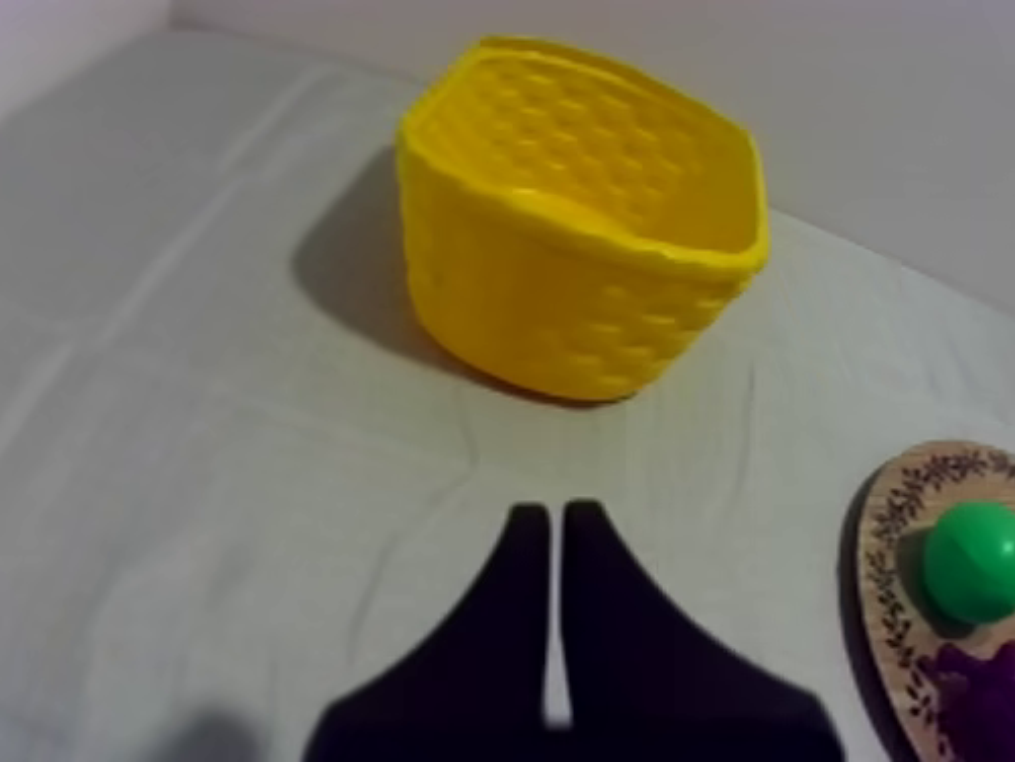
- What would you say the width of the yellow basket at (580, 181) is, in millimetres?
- I'd say 176 millimetres.
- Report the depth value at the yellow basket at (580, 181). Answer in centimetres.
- Roughly 55.3 centimetres from the viewpoint.
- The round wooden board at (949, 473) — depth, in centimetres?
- Depth: 47.0 centimetres.
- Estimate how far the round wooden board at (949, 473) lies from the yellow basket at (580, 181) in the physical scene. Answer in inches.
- Roughly 13.0 inches in a straight line.
